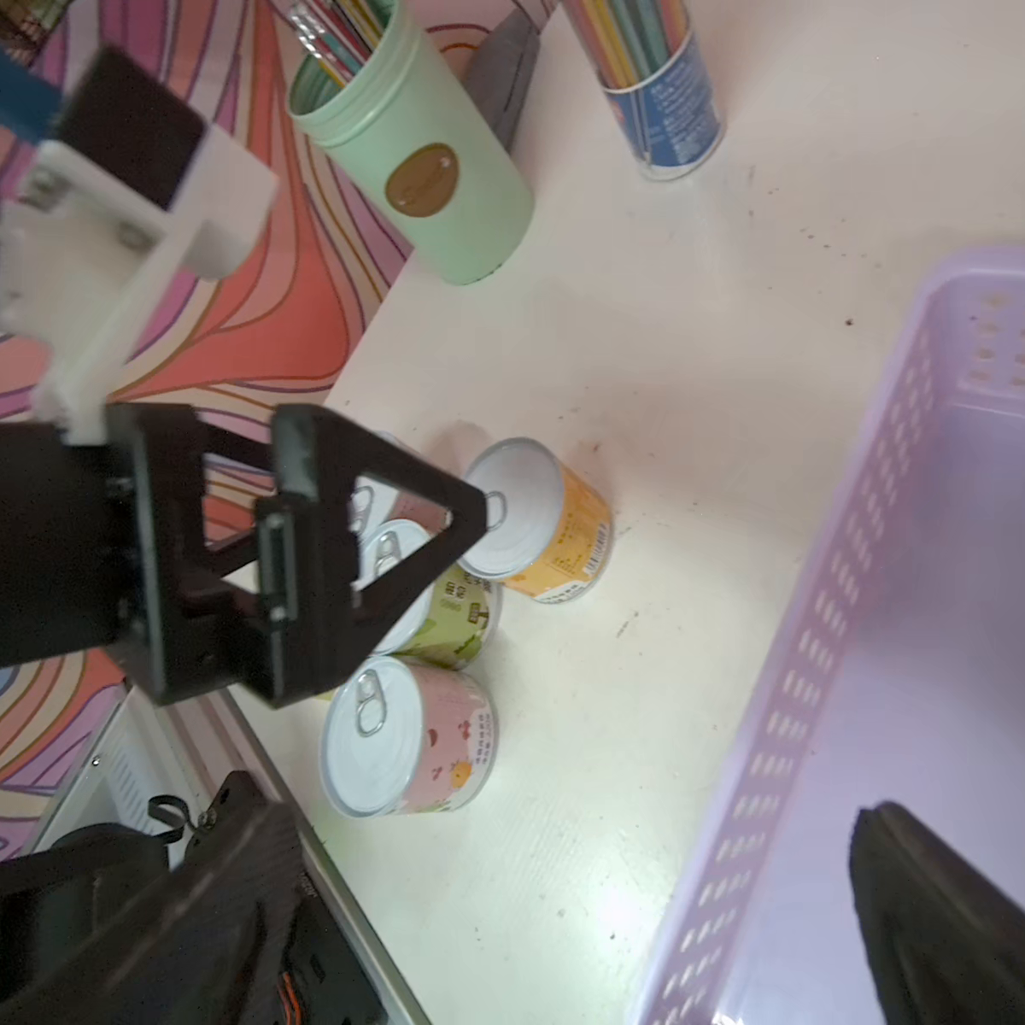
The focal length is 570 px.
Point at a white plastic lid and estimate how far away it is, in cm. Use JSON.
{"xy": [518, 471], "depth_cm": 31.8}
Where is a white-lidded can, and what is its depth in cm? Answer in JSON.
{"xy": [409, 735], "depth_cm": 29.0}
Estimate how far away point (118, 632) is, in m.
0.151
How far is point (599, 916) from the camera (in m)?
0.278
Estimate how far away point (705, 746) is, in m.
0.280
